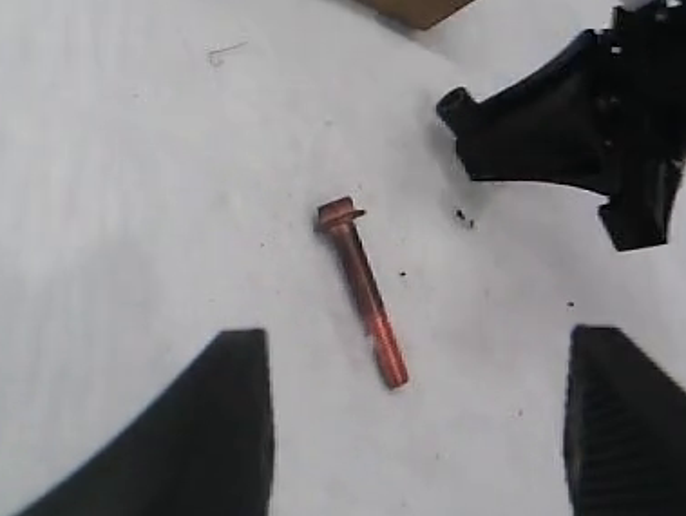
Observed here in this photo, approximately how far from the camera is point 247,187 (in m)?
0.321

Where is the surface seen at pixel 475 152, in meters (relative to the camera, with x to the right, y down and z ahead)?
(0.056, -0.044, 0.374)

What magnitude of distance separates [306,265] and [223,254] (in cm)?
3.6

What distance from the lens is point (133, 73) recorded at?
302mm

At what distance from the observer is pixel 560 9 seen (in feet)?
1.804

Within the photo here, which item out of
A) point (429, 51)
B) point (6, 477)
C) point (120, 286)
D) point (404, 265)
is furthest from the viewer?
point (429, 51)

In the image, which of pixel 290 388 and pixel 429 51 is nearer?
pixel 290 388

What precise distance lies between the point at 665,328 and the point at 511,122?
0.209 meters

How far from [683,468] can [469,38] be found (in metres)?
0.403

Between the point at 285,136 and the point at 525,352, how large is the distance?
0.149 m

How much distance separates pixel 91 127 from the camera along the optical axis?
0.285 metres

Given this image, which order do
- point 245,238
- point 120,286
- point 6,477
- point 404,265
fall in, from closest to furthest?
point 6,477, point 120,286, point 245,238, point 404,265

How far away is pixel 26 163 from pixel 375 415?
0.478ft

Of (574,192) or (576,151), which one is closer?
(576,151)

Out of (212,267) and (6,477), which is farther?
(212,267)

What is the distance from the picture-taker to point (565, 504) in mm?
385

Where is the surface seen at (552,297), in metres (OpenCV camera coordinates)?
(0.102, 0.019, 0.432)

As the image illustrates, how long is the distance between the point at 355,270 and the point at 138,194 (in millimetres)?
87

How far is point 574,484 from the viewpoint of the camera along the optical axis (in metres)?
0.116

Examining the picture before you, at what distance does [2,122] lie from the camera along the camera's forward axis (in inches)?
10.44

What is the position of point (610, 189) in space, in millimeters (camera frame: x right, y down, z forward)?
(102, -26, 334)

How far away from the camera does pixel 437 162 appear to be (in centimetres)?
40.6

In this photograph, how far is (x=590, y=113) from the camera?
1.062 feet
